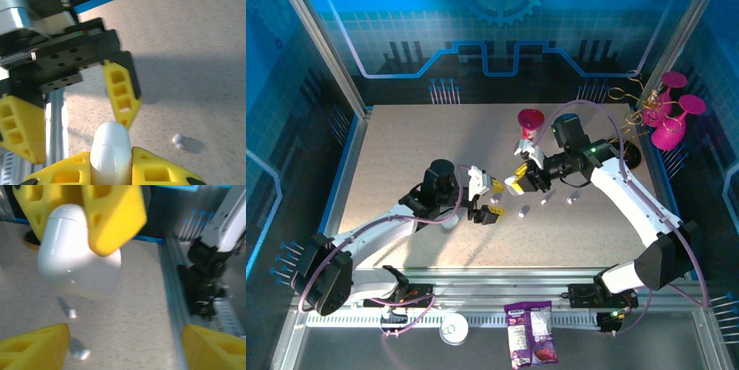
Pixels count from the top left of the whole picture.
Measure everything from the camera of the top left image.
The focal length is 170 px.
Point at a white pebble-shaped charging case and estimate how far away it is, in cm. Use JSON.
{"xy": [111, 157], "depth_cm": 7.4}
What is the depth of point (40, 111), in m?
0.16
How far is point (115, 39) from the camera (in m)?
0.14
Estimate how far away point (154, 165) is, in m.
0.07
